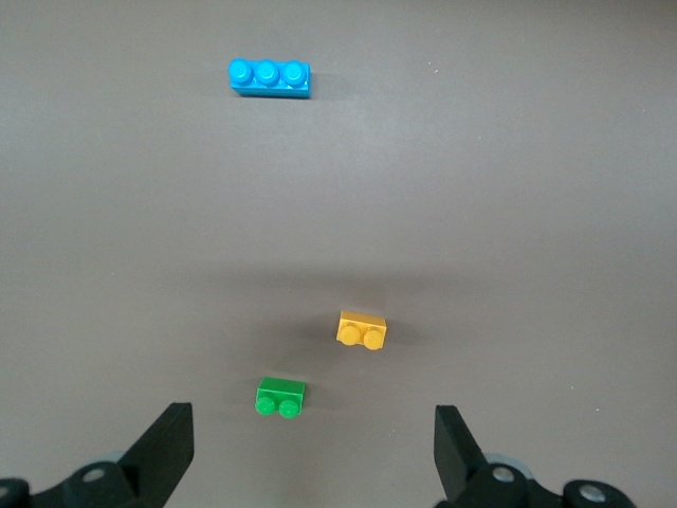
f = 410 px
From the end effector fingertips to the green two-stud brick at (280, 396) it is 41.7 centimetres.
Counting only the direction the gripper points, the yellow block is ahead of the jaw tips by 37.0 centimetres.
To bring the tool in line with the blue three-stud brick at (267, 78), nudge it left.
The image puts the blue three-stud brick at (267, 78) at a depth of 47.9 centimetres.
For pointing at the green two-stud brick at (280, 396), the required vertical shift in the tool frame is down.
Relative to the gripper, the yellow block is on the right.
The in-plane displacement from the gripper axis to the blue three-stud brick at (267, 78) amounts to 7.8 centimetres left and 24.5 centimetres up.
